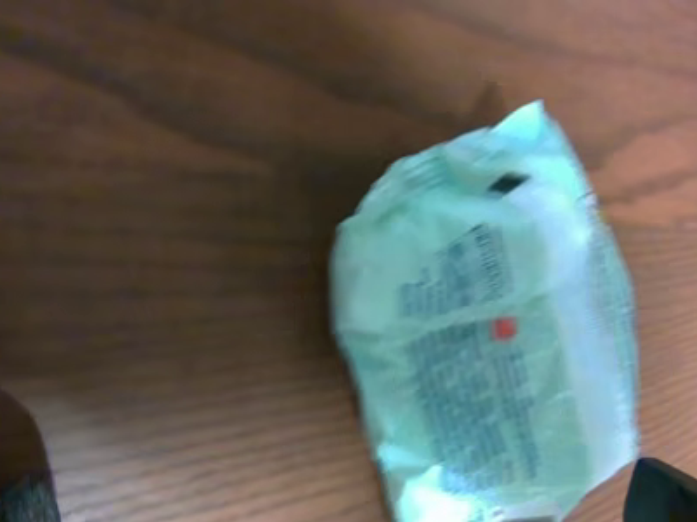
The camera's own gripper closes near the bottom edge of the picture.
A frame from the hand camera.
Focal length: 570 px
> In the wrist cam, what up/down offset separates the end effector's pointing axis from the green packet?
up: 2.7 centimeters
> If the gripper were to line up with the green packet, would it shift left or right?
right
> How far ahead of the fingertips is the green packet, measured along the gripper's pointing direction?
3.3 centimeters
